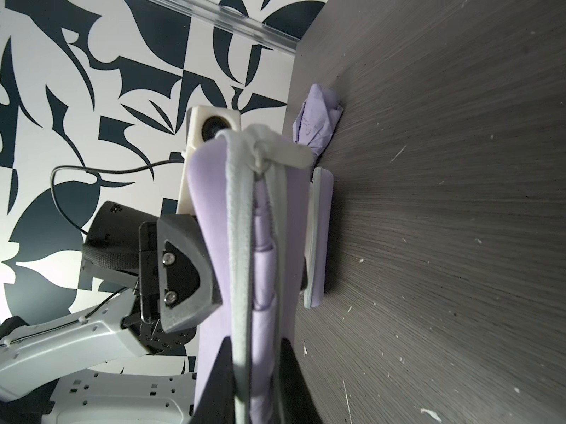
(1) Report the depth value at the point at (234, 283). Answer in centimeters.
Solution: Its depth is about 7.5 centimeters.
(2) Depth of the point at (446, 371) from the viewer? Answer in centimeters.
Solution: 18.3 centimeters or so.
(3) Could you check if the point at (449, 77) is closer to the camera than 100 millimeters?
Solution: No.
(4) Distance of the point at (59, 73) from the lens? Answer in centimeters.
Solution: Roughly 52.9 centimeters.
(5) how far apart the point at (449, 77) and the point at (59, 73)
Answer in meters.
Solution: 0.773 meters or so.
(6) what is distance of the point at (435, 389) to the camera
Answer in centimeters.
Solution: 18.8 centimeters from the camera.
